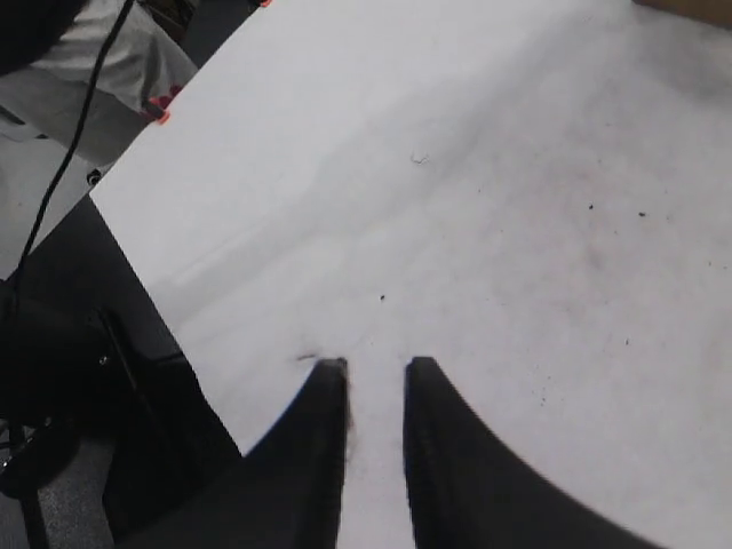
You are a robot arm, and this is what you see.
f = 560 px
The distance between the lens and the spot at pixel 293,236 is 0.486 meters.
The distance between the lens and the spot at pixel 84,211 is 0.703 meters.
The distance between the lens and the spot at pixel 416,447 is 0.101 meters.
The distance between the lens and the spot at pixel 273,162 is 0.552 meters.
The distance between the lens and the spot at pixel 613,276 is 0.330 meters.
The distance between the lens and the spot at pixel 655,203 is 0.340 meters.
